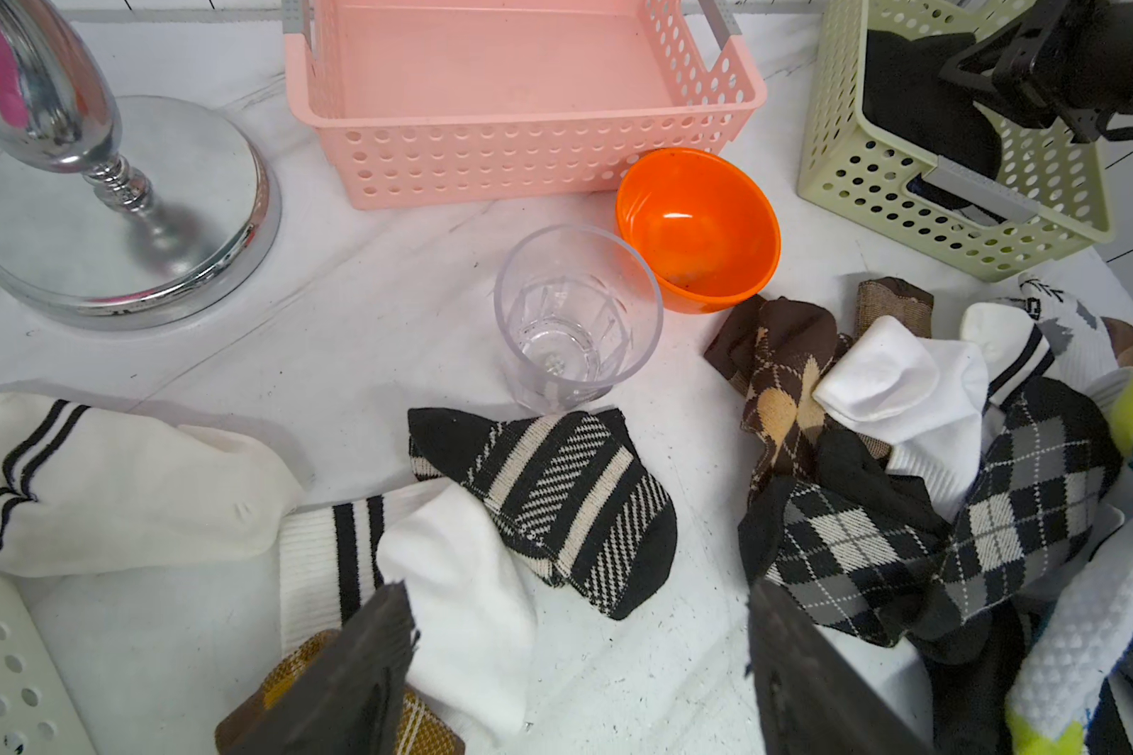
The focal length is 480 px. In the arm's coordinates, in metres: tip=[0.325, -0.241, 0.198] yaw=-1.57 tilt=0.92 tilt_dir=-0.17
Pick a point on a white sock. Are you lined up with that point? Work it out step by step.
White sock: pixel (470, 568)
Where the gripper would land if it went straight down: (496, 581)
Gap right in the image ≈ -0.013 m
Gap up in the image ≈ 0.006 m
Image right, in the arm's axes = (cos(yaw), sin(yaw)) = (cos(-1.57), sin(-1.57)) = (0.001, -1.000)
Image up, in the arm's axes = (-sin(yaw), cos(yaw)) = (1.000, 0.001)
Move = gap right × image right + gap up × image up = -0.013 × (0.001, -1.000) + 0.006 × (1.000, 0.001) = (0.006, 0.013) m
Target = tip + move = (0.325, -0.241) + (0.006, 0.013) = (0.331, -0.228) m
Length of the move = √(0.006² + 0.013²) = 0.014 m
Lined up (within 0.02 m)? 0.014 < 0.02, so yes
